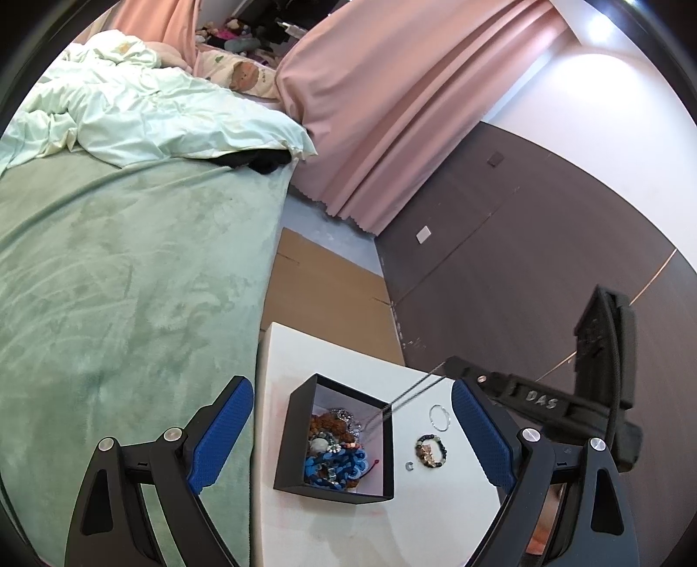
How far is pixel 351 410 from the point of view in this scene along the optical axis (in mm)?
299

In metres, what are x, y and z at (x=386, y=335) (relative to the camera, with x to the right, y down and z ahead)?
(0.169, 0.154, 1.268)

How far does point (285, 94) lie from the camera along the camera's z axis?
104.4cm

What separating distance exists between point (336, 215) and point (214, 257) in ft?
5.164

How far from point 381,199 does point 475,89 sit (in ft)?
3.160

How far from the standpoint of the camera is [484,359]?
874 mm

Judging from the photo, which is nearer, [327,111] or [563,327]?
[563,327]

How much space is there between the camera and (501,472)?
6.0 cm

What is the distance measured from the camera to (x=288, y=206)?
150.1 cm

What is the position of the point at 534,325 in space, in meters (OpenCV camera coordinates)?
(0.618, 0.073, 0.747)

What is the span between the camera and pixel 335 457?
0.812 feet

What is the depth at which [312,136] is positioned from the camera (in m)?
1.286

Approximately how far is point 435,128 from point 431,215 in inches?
21.54

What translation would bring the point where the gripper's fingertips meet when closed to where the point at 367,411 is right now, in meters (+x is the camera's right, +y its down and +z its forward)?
(0.019, 0.092, 0.167)

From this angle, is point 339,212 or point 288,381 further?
point 339,212

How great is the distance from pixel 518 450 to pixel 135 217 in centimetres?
45.9

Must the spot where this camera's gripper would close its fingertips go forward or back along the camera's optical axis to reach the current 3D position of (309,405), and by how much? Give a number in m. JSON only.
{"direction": "forward", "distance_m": 0.102}

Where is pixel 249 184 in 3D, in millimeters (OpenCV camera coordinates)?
(-228, -268, 535)

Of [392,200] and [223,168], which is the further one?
[392,200]

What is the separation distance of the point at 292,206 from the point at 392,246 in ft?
2.210

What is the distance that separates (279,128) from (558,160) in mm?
1134

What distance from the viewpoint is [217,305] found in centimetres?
30.3

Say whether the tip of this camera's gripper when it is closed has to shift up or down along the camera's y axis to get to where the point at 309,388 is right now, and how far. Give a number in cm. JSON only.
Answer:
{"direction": "down", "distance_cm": 4.9}

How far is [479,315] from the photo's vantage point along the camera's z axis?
0.963 metres

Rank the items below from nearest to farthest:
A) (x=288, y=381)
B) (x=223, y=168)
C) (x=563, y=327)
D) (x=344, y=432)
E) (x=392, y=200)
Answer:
(x=344, y=432)
(x=288, y=381)
(x=223, y=168)
(x=563, y=327)
(x=392, y=200)

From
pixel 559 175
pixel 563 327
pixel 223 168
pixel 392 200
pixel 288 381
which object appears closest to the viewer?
pixel 288 381

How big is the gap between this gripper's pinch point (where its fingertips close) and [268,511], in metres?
0.183
